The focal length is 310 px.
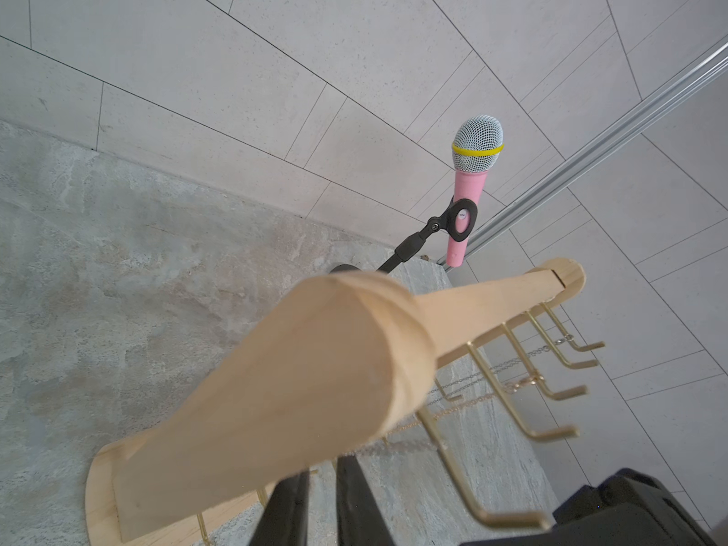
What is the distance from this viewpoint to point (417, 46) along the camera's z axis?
0.41 meters

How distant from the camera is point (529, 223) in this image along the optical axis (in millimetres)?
753

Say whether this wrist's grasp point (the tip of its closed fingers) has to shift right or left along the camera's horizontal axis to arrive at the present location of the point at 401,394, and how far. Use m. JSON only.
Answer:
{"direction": "right", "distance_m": 0.018}

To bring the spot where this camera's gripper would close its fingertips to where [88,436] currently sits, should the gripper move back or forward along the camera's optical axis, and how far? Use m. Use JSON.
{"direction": "forward", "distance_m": 0.108}

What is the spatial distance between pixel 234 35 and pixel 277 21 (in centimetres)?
4.9

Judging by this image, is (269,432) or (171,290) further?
(171,290)

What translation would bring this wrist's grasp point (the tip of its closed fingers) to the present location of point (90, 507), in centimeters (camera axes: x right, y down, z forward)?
(-17.3, 9.5, 8.5)

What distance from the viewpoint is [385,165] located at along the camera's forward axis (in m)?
0.54

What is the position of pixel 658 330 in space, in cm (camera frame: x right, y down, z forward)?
(49.4, 9.4, 59.0)

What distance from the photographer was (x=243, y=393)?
0.06 meters

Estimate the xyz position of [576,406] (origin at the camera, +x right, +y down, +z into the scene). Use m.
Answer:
(0.406, 0.245, 0.646)

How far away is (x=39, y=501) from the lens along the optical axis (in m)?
0.17

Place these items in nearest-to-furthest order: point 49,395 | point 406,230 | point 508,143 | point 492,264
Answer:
point 49,395
point 508,143
point 406,230
point 492,264

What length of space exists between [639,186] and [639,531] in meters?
0.68

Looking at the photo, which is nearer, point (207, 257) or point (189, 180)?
point (207, 257)

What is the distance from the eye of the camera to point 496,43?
1.463ft

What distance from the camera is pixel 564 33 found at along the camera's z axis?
1.548 feet

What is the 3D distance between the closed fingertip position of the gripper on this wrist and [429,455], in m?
0.40

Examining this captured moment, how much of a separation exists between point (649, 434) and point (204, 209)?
31.24 inches

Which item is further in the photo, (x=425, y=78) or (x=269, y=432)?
(x=425, y=78)

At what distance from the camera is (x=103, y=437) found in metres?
0.21

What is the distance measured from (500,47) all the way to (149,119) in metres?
0.47

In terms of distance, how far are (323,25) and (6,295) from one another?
0.40 meters

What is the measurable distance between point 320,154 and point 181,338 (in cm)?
32.6

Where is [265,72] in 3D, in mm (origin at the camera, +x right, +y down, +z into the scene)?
(-123, -226, 365)

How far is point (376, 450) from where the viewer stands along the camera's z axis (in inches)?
14.85

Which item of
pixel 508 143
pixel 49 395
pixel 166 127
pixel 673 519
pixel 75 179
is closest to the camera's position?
pixel 673 519
